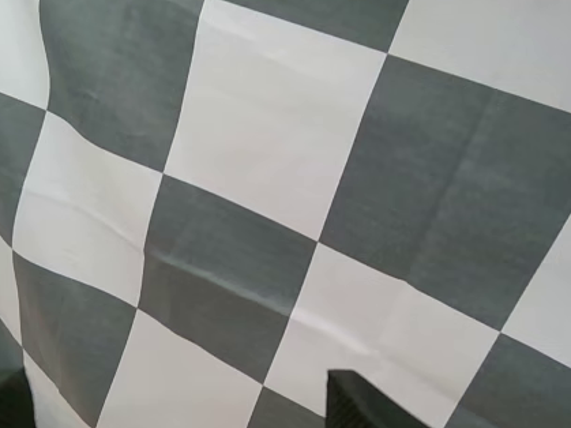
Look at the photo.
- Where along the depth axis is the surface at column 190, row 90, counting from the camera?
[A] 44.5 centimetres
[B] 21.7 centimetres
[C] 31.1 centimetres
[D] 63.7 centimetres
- A
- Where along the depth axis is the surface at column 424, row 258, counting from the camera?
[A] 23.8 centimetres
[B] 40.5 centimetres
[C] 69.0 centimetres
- B
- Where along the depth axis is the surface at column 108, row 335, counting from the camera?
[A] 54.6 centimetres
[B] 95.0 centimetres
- A
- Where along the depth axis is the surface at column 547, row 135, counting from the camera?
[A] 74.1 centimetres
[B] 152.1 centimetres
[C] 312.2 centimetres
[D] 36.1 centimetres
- D
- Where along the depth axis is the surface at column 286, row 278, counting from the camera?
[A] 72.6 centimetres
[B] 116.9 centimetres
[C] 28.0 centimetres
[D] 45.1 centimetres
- D
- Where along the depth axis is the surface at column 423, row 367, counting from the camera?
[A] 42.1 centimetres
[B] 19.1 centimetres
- A
